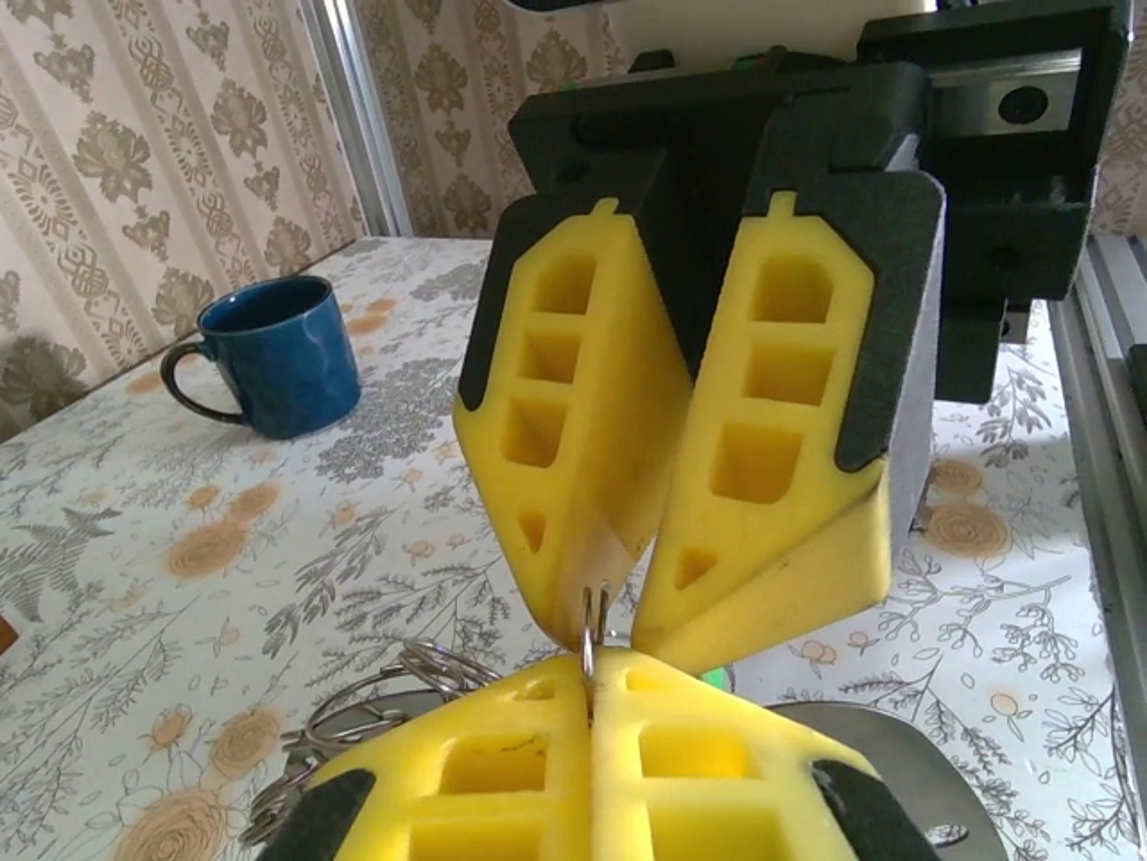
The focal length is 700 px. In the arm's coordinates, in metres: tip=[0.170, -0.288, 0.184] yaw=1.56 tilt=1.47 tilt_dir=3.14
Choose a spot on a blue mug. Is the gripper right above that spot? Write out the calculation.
Blue mug: pixel (276, 341)
Spot straight below the gripper: below the image
Offset right in the image ≈ -0.202 m
Offset up in the image ≈ 0.335 m
Image right, in the arm's axes = (cos(yaw), sin(yaw)) = (cos(1.56), sin(1.56)) = (0.011, 1.000)
Image up, in the arm's axes = (-sin(yaw), cos(yaw)) = (-1.000, 0.011)
Move = offset right * image right + offset up * image up = -0.202 * (0.011, 1.000) + 0.335 * (-1.000, 0.011) = (-0.337, -0.198) m
Target = tip + move = (0.170, -0.288) + (-0.337, -0.198) = (-0.167, -0.486) m
Length of the move = sqrt((-0.337)^2 + (-0.198)^2) = 0.391 m
Lined up (within 0.02 m)? 0.391 >= 0.02, so no
